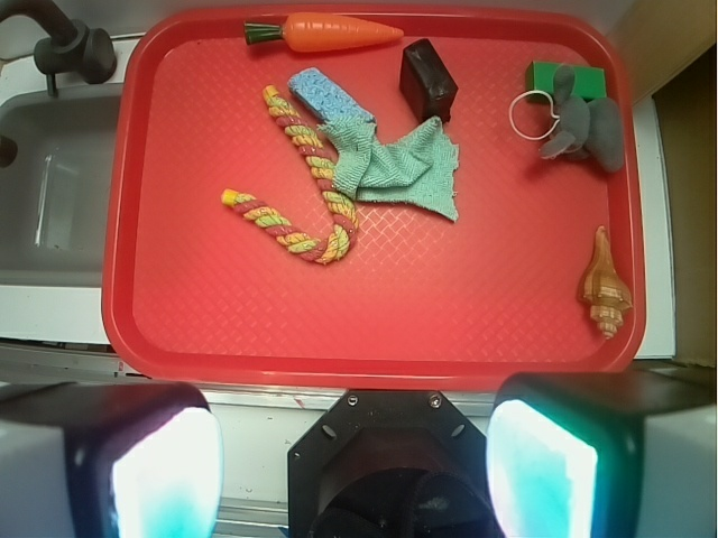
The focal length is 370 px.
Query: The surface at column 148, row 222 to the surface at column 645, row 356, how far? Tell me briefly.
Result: roughly 44.6 centimeters
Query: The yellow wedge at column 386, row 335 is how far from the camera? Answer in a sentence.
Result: I can't find the yellow wedge in this picture.
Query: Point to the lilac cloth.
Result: This image doesn't seem to have a lilac cloth in it.
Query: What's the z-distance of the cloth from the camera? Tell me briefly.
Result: Estimated at 29.3 centimeters.
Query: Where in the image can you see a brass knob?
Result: I can't see the brass knob here.
